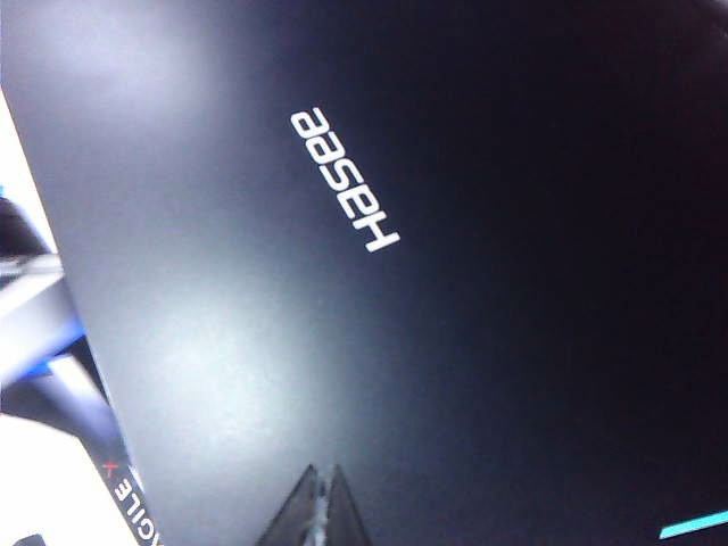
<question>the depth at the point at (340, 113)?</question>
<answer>9.5 inches.</answer>
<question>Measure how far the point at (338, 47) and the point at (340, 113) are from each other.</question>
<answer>1.6 inches.</answer>
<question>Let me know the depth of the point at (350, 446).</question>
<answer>7.4 inches.</answer>
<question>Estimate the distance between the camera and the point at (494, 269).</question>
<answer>8.6 inches.</answer>
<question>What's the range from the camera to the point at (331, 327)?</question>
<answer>8.1 inches.</answer>
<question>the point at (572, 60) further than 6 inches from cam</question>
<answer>Yes.</answer>
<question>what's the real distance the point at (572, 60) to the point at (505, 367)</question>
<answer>6.5 inches.</answer>
